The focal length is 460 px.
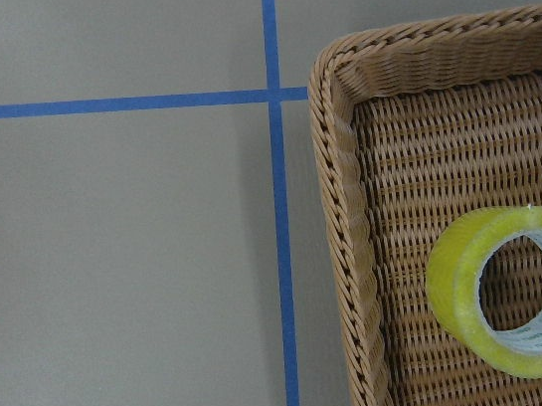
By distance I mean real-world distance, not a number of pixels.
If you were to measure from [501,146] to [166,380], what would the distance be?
1.029ft

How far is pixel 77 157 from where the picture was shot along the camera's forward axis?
35.8 cm

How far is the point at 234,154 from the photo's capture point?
1.180 ft

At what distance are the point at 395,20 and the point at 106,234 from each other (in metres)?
0.281

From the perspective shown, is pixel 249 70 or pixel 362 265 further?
pixel 249 70

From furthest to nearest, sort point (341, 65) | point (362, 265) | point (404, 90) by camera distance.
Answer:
point (404, 90) → point (362, 265) → point (341, 65)

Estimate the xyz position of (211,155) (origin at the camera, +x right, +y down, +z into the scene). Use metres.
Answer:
(-0.047, -0.037, 0.360)

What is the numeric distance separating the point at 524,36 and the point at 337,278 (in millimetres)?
203

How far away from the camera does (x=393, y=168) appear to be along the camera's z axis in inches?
13.77

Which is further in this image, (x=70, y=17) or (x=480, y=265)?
(x=70, y=17)

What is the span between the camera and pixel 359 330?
29.8cm

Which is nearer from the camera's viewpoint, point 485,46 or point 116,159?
point 485,46

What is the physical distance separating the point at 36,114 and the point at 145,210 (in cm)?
11.4

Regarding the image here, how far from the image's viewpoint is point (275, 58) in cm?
36.0

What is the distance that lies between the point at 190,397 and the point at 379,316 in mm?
159

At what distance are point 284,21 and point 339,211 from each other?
16.3 centimetres

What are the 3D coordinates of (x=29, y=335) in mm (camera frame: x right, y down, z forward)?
(-190, 105, 359)

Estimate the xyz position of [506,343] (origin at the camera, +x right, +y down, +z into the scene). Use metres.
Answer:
(0.155, 0.092, 0.308)

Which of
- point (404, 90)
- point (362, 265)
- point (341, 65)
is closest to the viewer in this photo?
point (341, 65)

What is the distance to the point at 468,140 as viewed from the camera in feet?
1.151

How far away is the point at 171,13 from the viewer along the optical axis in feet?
1.175

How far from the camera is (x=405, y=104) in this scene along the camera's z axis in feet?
1.149

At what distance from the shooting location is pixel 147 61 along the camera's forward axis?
14.11 inches
